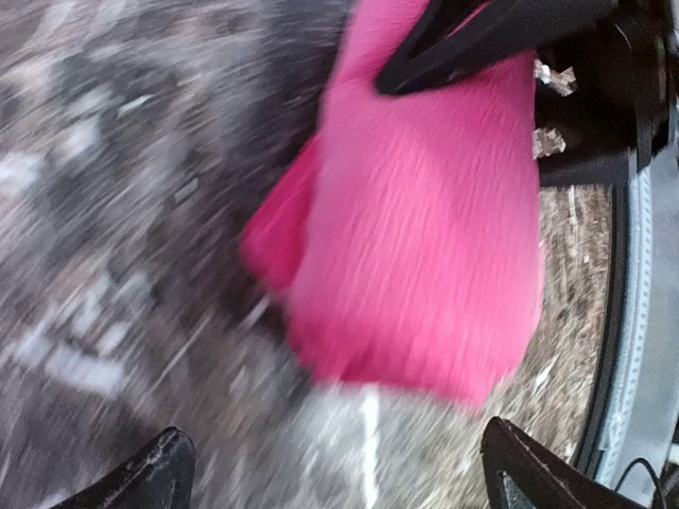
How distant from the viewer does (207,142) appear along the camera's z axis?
0.370 feet

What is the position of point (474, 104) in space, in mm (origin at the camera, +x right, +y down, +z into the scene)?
(40, -42, 90)

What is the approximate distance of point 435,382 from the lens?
2.79 inches

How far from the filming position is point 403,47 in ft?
0.325

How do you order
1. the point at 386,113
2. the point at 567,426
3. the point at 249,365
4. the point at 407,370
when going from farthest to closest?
the point at 567,426 → the point at 249,365 → the point at 386,113 → the point at 407,370

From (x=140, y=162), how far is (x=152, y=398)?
7.6 centimetres

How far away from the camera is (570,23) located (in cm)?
6.7

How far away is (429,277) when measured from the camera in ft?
0.228

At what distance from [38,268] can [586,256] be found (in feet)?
0.973

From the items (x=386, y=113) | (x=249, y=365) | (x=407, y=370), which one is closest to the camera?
(x=407, y=370)

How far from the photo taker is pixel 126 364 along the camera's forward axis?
10.0 centimetres

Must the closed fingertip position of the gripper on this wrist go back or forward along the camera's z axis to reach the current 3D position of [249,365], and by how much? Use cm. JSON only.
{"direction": "forward", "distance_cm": 2.4}

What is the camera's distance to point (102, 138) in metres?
0.098

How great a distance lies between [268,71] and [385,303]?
0.100m

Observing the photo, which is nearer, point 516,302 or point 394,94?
point 516,302

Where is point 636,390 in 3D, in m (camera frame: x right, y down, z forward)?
(0.316, 0.139, 0.265)

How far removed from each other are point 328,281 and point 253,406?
2.77 inches

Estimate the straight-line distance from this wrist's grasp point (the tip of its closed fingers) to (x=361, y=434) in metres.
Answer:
0.046

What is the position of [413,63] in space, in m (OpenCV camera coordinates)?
(0.024, -0.056, 0.093)

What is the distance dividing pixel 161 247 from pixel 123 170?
2.8cm

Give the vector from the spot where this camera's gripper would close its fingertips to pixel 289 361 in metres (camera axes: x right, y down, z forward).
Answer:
(-0.017, -0.017, 0.030)

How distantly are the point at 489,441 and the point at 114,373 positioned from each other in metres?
0.116

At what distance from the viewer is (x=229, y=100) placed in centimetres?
11.6

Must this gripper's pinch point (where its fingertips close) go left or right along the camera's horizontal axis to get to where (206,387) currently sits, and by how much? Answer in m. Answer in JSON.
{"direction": "left", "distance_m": 0.043}

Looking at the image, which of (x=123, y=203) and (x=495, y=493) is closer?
(x=495, y=493)

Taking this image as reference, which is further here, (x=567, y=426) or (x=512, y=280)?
(x=567, y=426)

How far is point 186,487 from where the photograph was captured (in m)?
0.084
